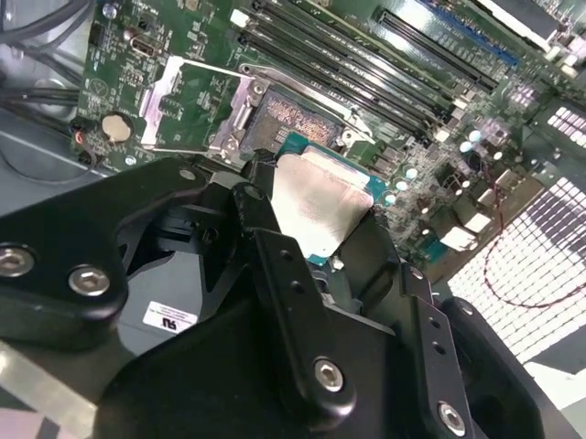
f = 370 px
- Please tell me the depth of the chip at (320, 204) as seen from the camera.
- Approx. 14.6 cm
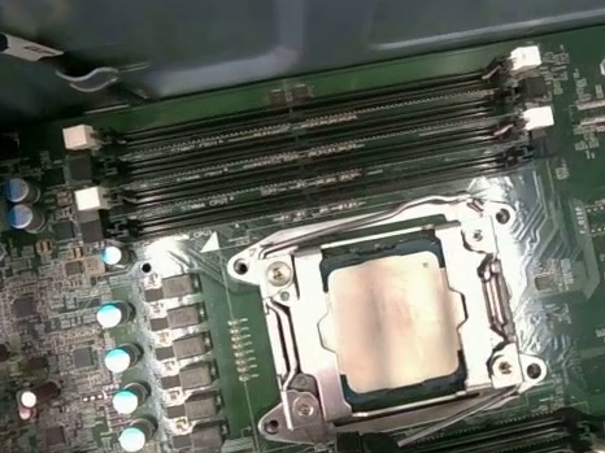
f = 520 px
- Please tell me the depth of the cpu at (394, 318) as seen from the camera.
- Approx. 17.0 cm
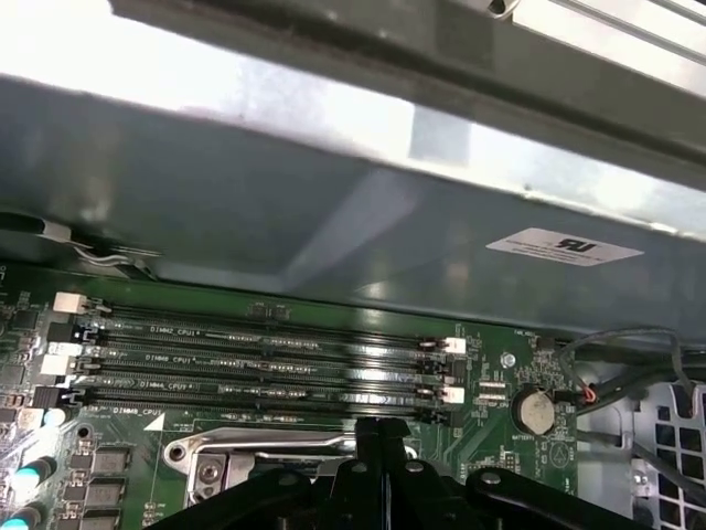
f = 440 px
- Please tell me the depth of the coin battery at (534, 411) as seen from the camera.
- Approx. 20.8 cm
